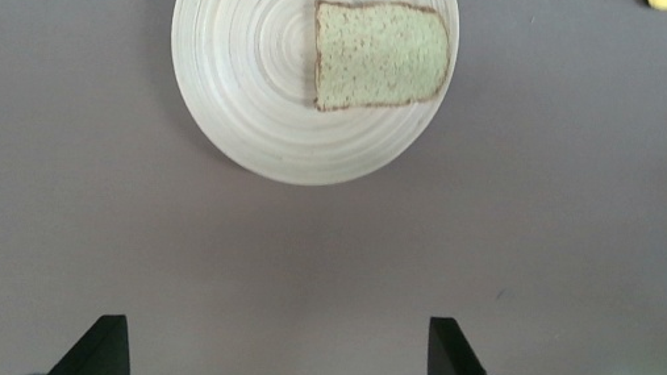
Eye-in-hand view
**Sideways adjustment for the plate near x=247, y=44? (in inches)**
left by 2.2

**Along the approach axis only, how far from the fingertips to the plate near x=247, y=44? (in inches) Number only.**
15.1

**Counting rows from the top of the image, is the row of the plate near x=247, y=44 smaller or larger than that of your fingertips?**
smaller

